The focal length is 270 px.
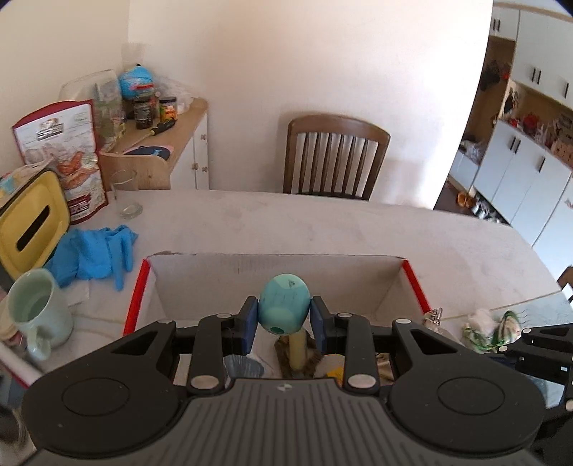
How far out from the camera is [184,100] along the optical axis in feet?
2.756

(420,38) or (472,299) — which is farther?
(420,38)

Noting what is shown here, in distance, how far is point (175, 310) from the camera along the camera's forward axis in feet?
0.950

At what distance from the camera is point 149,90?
2.466ft

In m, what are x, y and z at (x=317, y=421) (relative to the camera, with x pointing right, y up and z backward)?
(0.007, -0.039, -0.047)

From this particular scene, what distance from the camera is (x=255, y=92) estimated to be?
0.954 meters

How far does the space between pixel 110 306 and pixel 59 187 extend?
0.230 meters

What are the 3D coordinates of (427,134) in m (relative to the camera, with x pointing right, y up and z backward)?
(0.718, 0.521, -1.129)

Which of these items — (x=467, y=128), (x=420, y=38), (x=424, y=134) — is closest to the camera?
(x=420, y=38)

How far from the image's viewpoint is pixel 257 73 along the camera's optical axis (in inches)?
35.53

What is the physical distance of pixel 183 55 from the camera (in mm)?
807

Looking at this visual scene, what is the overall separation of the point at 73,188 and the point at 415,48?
129.0 cm

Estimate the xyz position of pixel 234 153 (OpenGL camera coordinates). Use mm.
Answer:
(-215, 372, -1118)

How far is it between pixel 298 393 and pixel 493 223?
80.6 cm

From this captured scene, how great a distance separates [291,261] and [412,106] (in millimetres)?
1156

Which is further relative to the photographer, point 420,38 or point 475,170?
point 475,170

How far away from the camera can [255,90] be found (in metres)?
0.949

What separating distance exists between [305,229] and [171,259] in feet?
0.891

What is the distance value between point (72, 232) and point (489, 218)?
9.597 ft

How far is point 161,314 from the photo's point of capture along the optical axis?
0.886ft

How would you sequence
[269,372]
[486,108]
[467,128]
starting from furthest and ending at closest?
[467,128], [486,108], [269,372]

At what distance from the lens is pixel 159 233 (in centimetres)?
41.8

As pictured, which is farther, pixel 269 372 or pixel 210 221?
pixel 210 221
